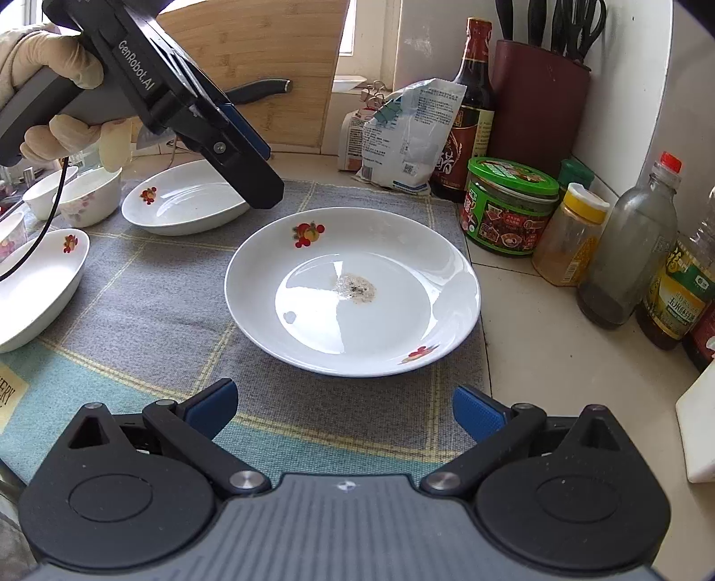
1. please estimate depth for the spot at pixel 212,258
Approximately 28.9 cm.
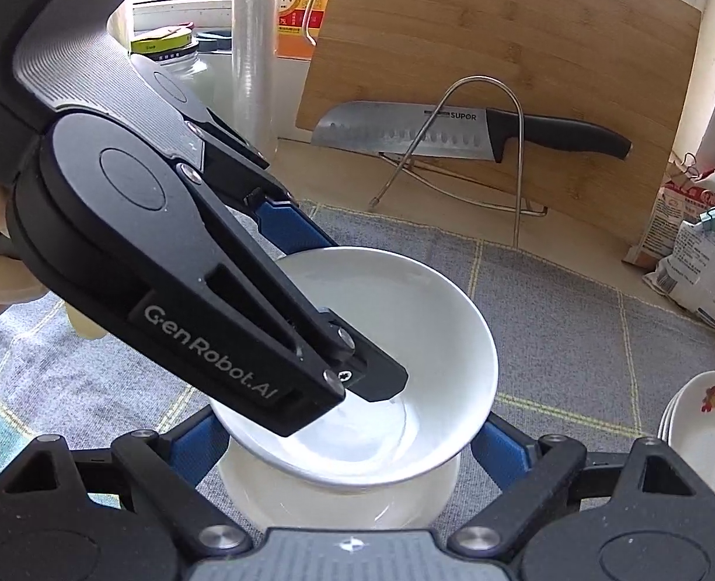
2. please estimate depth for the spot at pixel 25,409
Approximately 21.9 cm.
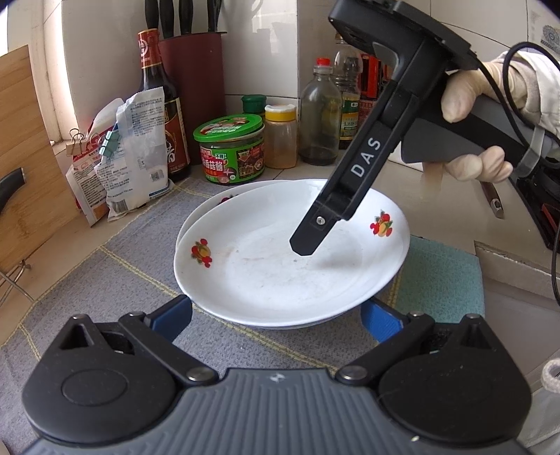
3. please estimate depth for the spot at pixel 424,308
Approximately 20.2 cm.
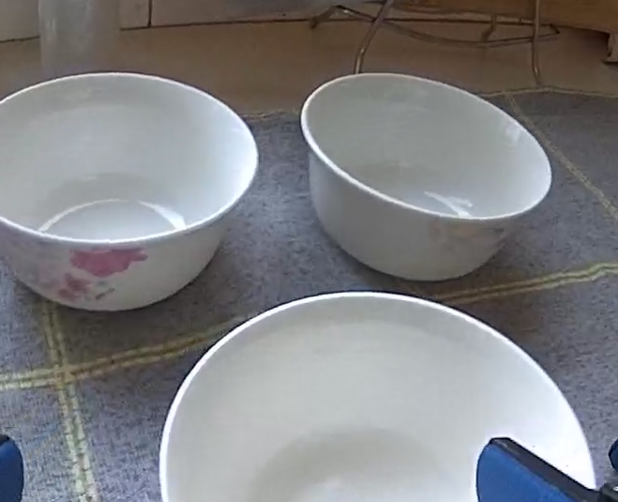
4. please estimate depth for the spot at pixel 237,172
Approximately 26.1 cm.
